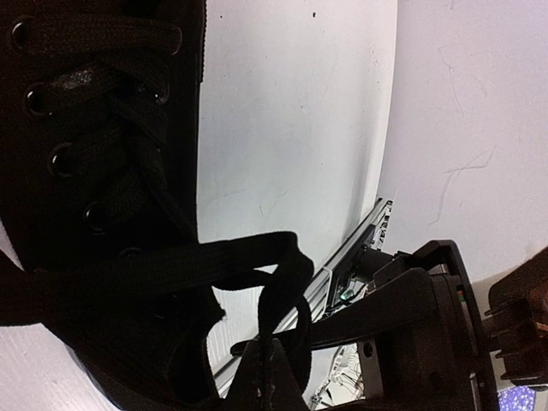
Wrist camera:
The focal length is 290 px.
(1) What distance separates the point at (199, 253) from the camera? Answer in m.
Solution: 0.077
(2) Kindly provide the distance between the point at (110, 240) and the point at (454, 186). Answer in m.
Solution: 0.610
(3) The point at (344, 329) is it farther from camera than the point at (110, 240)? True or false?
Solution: true
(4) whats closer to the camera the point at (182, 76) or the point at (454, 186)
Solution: point at (182, 76)
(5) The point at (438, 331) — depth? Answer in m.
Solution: 0.092
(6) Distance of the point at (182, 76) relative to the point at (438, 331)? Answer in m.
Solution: 0.134
